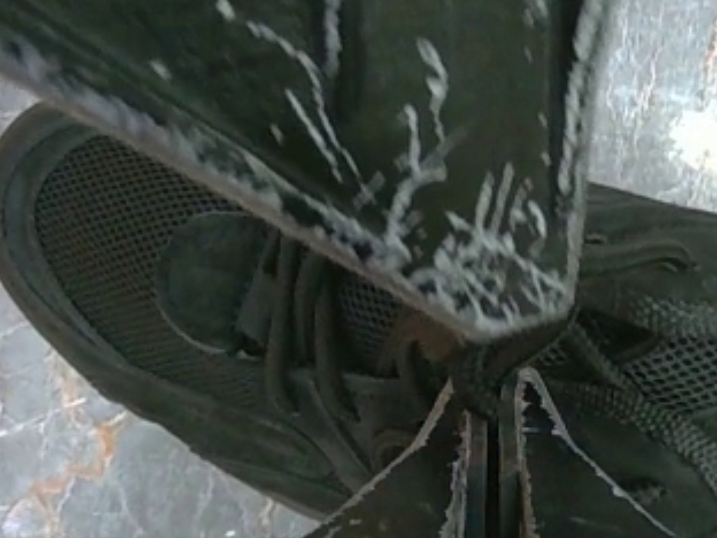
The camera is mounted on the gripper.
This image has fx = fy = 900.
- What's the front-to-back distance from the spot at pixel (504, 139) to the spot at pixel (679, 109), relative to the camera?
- around 15.4 cm
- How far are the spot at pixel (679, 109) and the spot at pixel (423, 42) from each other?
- around 18.3 cm
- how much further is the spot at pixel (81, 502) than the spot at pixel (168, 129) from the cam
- around 20.7 cm
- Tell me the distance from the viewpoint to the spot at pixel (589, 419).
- around 13.9 cm
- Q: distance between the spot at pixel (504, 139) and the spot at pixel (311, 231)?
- around 1.9 cm
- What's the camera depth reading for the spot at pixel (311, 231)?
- around 7.6 cm
